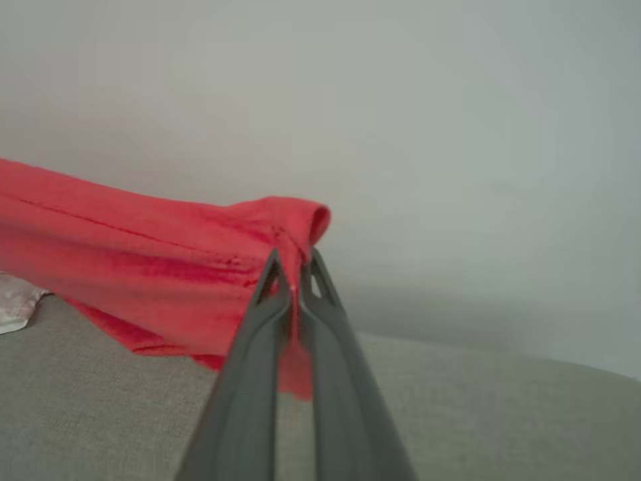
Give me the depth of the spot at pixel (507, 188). 31.2 centimetres.
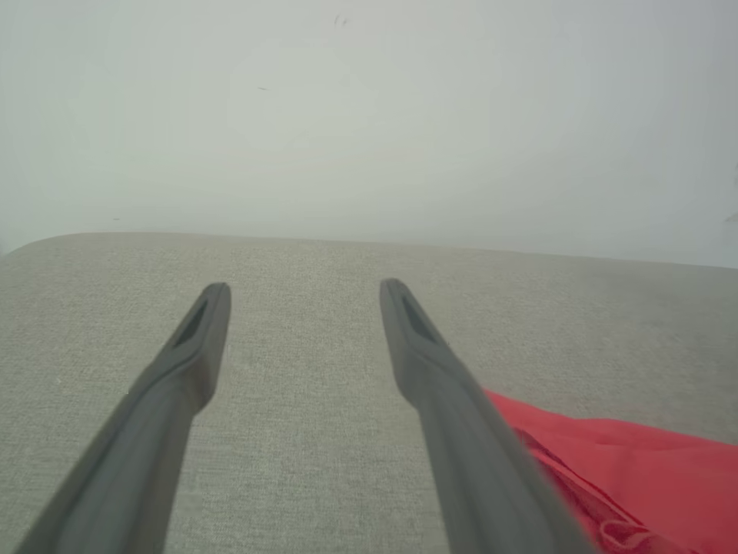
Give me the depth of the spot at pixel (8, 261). 38.0 centimetres.
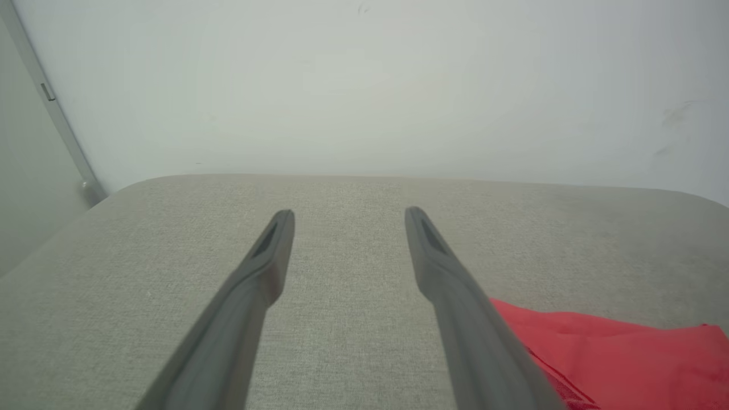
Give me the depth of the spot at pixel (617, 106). 59.7 centimetres.
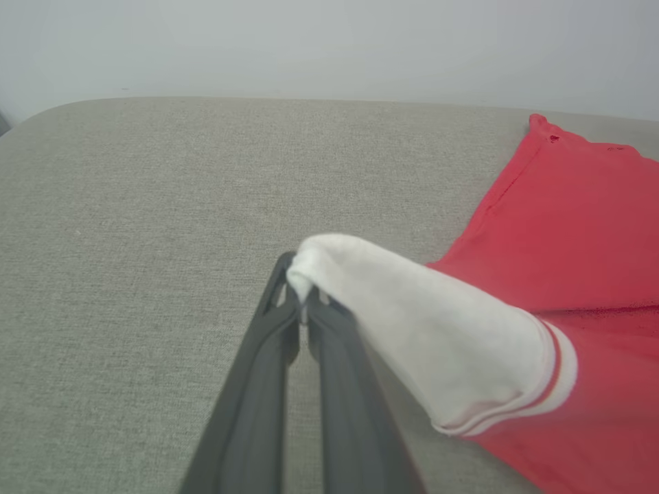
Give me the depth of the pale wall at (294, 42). 53.1 centimetres.
